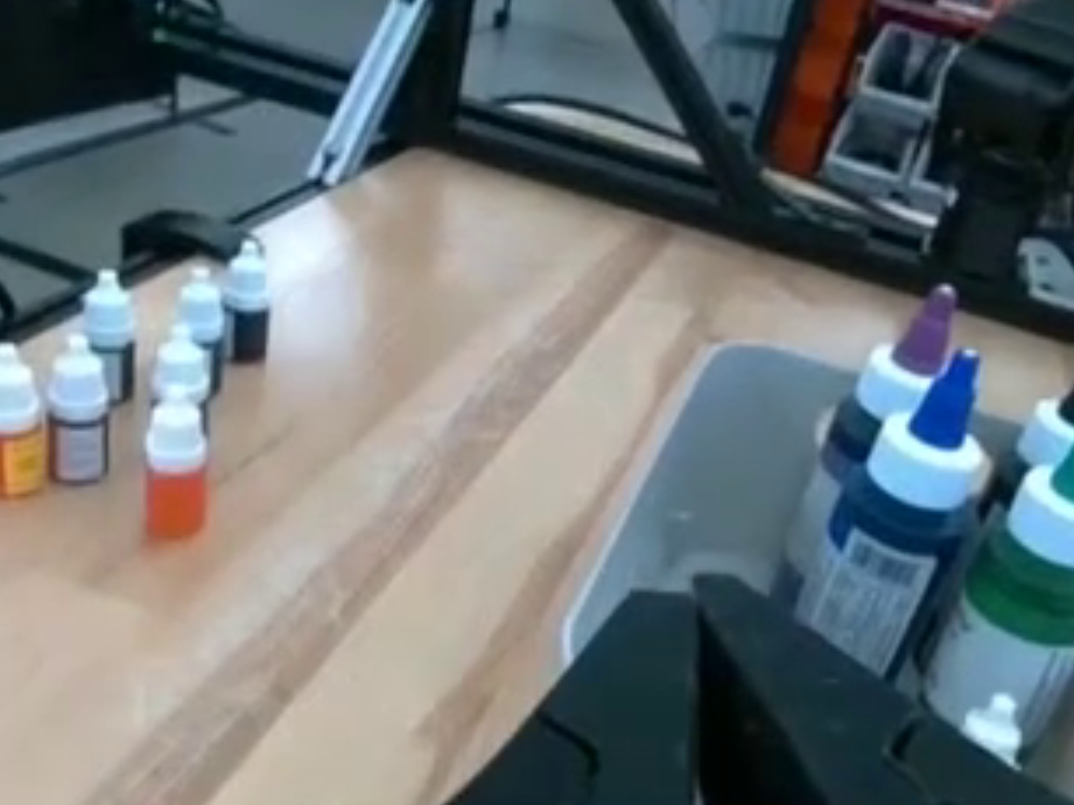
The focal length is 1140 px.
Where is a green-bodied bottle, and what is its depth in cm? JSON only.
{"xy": [1037, 589], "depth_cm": 29.1}
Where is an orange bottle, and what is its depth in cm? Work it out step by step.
Pixel: (173, 432)
Edge pixels: (174, 390), (174, 537)
Span in pixels = 537 - 390 = 147 px
Real span ≈ 4.6 cm
Depth = focal length * real span / span in pixels = 1140 * 4.6 / 147 = 35.7 cm
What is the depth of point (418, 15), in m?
0.681
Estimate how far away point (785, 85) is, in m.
2.550
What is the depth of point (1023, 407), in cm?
57.1
